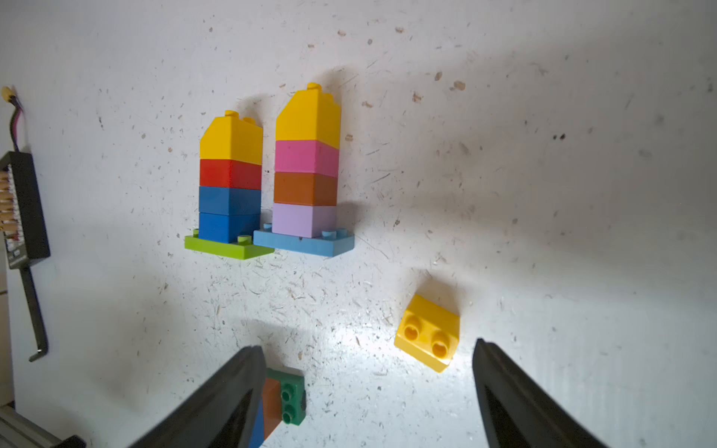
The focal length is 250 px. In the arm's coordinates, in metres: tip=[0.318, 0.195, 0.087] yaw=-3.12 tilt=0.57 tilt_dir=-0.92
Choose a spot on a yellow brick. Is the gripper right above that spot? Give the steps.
Yellow brick: pixel (429, 329)
Going straight down, the gripper lands at: (407, 298)
Gap right in the picture ≈ 0.018 m
Gap up in the picture ≈ -0.008 m
Picture right, in the arm's axes = (cos(yaw), sin(yaw)) = (cos(-3.12), sin(-3.12)) = (-1.000, -0.022)
Picture up, in the arm's axes = (-sin(yaw), cos(yaw)) = (0.022, -1.000)
Move = gap right · picture right + gap up · picture up = 0.018 · (-1.000, -0.022) + (-0.008) · (0.022, -1.000) = (-0.018, 0.008) m
Goal = tip + move = (0.318, 0.195) + (-0.018, 0.008) = (0.300, 0.203) m
Distance to move = √((-0.018)² + 0.008²) = 0.01970 m
Lined up (within 0.02 m)? 0.01970 < 0.02, so yes
